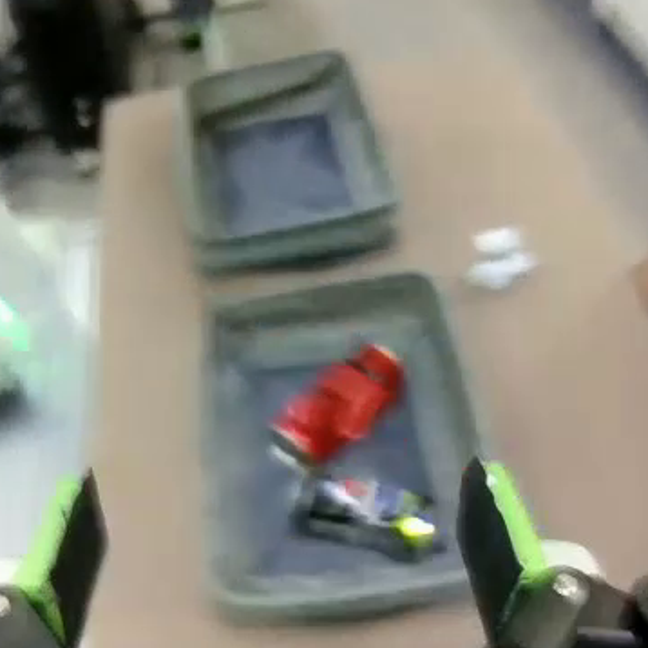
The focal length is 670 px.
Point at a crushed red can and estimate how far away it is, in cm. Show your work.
Location: (335, 411)
Endpoints: (317, 379), (365, 433)
Span in the image = √((365 − 317)² + (433 − 379)²) = 72 px
Physical span ≈ 6.5 cm
Distance from the camera = focal length × physical span / span in the image = 670 × 6.5 / 72 = 60.5 cm
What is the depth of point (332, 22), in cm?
263.1
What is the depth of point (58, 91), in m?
1.955
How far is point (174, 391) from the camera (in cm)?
63.4
